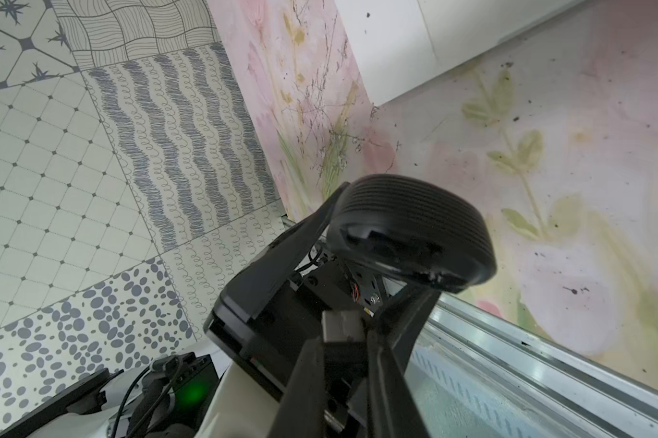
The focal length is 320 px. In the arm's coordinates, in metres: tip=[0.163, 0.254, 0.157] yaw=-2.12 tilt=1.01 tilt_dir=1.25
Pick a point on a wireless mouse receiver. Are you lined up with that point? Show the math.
Wireless mouse receiver: pixel (340, 325)
Going straight down, the gripper lands at: (599, 178)
Error right in the image ≈ -0.005 m
Error up in the image ≈ 0.006 m (as if seen from straight overhead; perspective puts the point's pixel below the landing spot)
Image right, in the arm's axes = (cos(yaw), sin(yaw)) = (cos(-2.12), sin(-2.12)) = (-0.522, -0.853)
Image up, in the arm's axes = (-sin(yaw), cos(yaw)) = (0.853, -0.522)
Move = error right × image right + error up × image up = -0.005 × (-0.522, -0.853) + 0.006 × (0.853, -0.522) = (0.008, 0.001) m
Goal = tip + move = (0.163, 0.254) + (0.008, 0.001) = (0.171, 0.255) m
Length of the move = √(0.008² + 0.001²) = 0.008 m
Lined up (within 0.02 m)? 0.008 < 0.02, so yes
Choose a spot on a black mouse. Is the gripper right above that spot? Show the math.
Black mouse: pixel (409, 229)
Going straight down, the gripper lands at: (599, 178)
Error right in the image ≈ -0.010 m
Error up in the image ≈ 0.024 m (as if seen from straight overhead; perspective puts the point's pixel below the landing spot)
Image right, in the arm's axes = (cos(yaw), sin(yaw)) = (cos(-2.12), sin(-2.12)) = (-0.522, -0.853)
Image up, in the arm's axes = (-sin(yaw), cos(yaw)) = (0.853, -0.522)
Move = error right × image right + error up × image up = -0.010 × (-0.522, -0.853) + 0.024 × (0.853, -0.522) = (0.026, -0.004) m
Goal = tip + move = (0.163, 0.254) + (0.026, -0.004) = (0.189, 0.250) m
Length of the move = √(0.026² + (-0.004)²) = 0.026 m
Lined up (within 0.02 m)? 0.026 ≥ 0.02, so no
